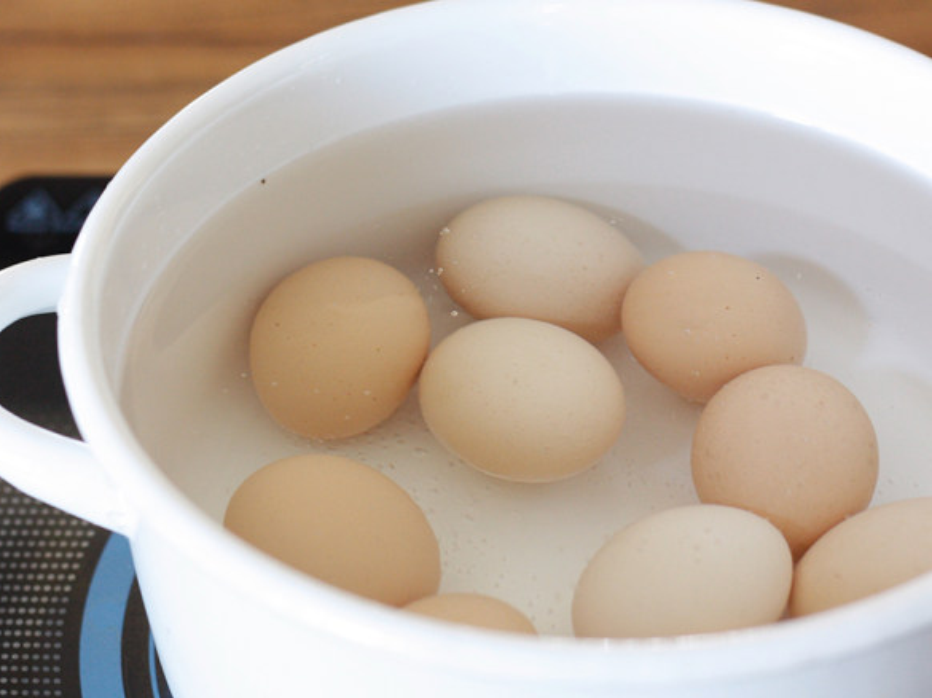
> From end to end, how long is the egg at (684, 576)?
5.4 cm
